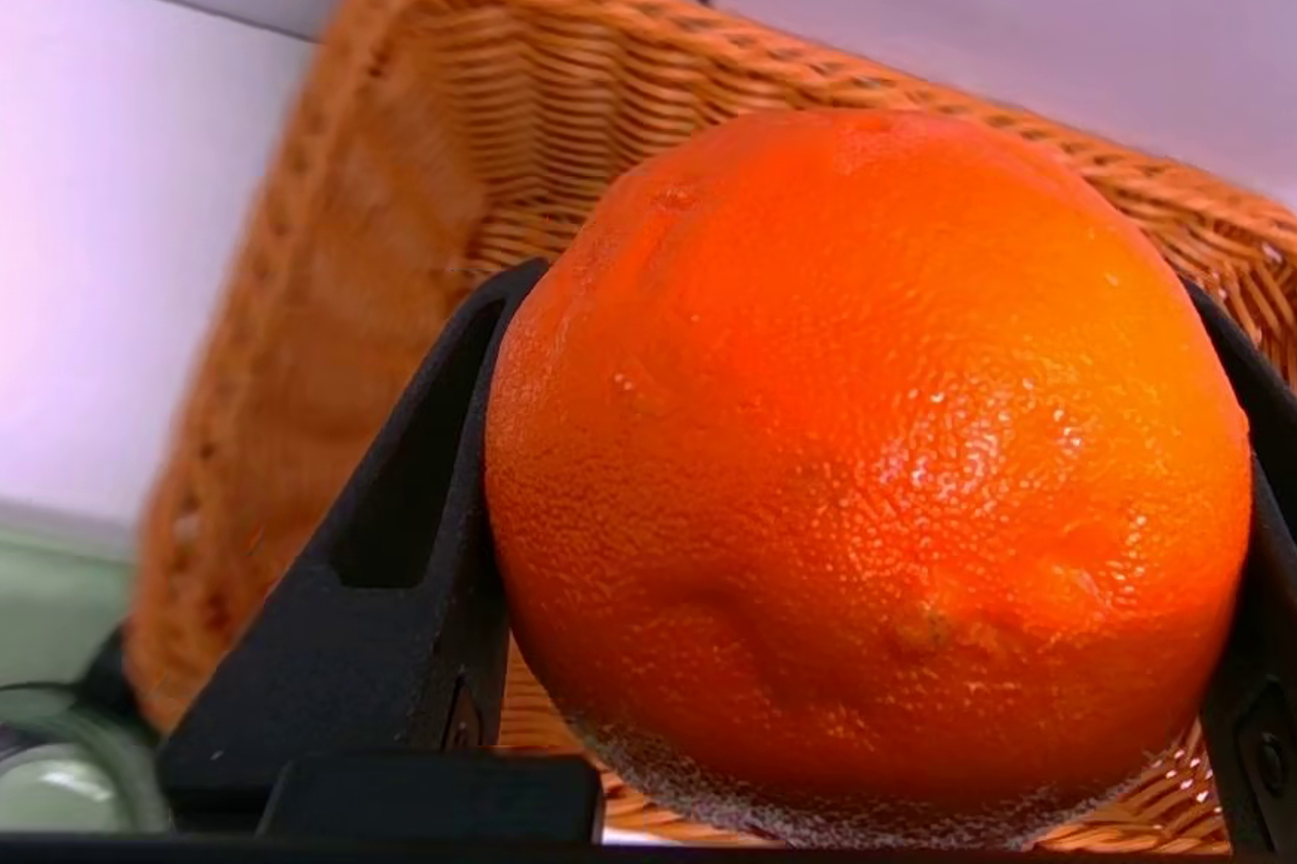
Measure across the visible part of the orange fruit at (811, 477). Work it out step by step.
Real size ≈ 6.5 cm
Opposite edges: (486, 477), (1250, 477)
Apparent size = 1250 − 486 = 764 px
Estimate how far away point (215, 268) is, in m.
0.291
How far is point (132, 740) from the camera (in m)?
0.221
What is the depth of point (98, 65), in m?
0.296
